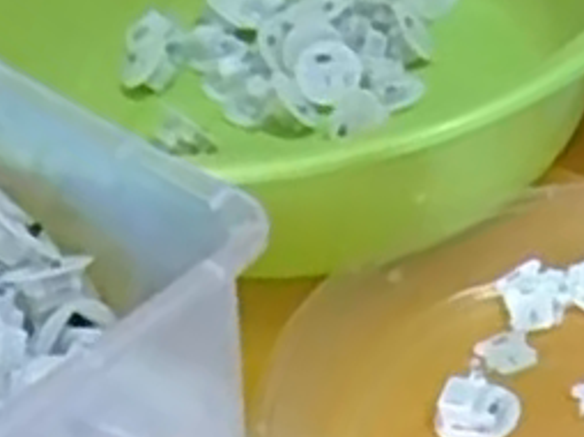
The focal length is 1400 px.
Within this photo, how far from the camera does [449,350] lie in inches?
22.31

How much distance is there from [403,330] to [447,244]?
0.051m

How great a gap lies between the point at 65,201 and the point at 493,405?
0.175 meters

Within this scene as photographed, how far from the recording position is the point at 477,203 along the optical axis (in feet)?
1.938

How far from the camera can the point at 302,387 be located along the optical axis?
1.748 feet

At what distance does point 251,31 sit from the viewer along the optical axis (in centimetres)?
73.8

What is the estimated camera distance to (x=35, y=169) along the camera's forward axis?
1.727 feet

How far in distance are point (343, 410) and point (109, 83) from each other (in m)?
0.275

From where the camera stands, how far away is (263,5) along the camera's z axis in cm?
74.9

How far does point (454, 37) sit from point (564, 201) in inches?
7.91

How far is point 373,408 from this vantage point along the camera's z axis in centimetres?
54.0

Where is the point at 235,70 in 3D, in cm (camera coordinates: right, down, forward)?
(-2.8, -7.4, 71.7)

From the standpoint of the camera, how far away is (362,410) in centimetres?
53.6

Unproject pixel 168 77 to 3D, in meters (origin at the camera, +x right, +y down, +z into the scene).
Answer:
(-0.062, -0.071, 0.731)

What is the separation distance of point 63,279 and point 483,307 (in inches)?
6.89

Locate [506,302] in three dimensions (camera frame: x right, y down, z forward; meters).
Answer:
(0.088, 0.034, 0.572)

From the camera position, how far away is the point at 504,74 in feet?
2.452
